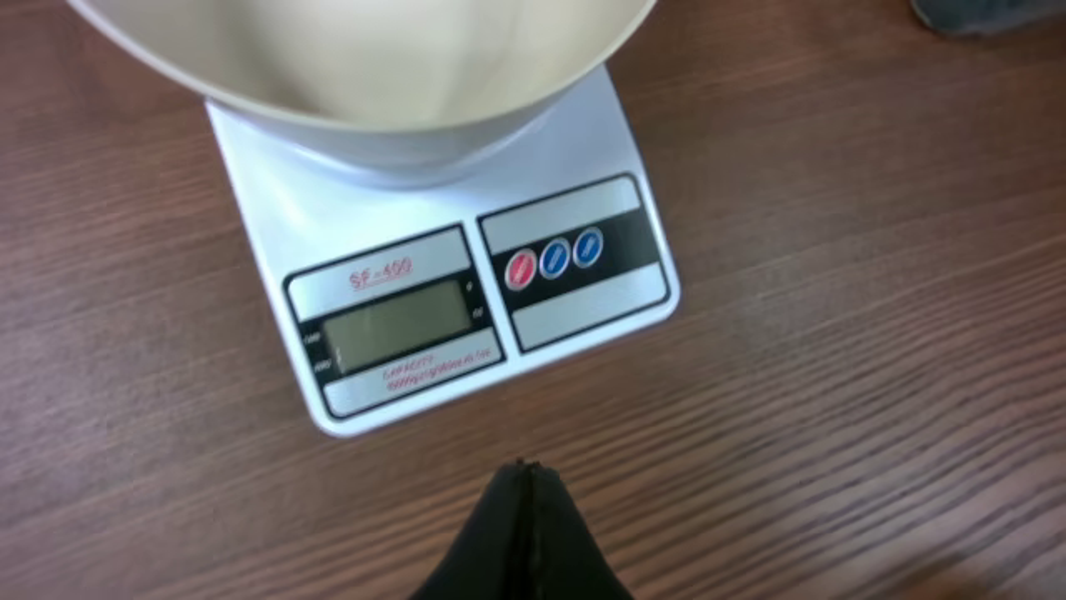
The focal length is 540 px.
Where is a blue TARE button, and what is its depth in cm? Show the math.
Pixel: (590, 240)
Endpoints: (581, 268), (595, 228)
Apparent size = sqrt((595 - 581)^2 + (268 - 228)^2) = 42 px
Real size: about 1.7 cm
Depth = focal length * real size / apparent size = 540 * 1.7 / 42 = 21.9 cm
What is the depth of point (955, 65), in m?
0.29
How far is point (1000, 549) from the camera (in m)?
0.26
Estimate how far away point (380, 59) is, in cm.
19.3
